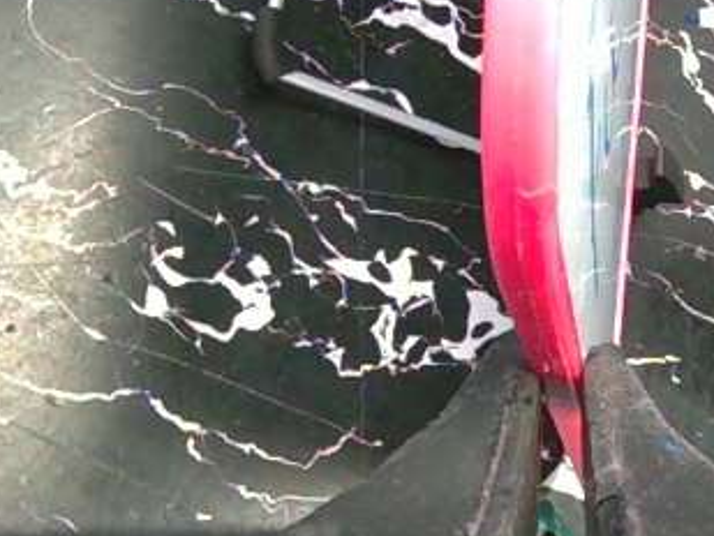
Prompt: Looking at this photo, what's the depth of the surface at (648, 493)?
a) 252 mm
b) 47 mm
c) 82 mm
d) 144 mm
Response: c

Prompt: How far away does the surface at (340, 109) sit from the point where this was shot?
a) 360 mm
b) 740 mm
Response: a

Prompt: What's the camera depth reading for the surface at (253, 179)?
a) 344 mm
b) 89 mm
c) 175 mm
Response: a

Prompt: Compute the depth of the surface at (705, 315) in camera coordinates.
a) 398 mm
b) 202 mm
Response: a

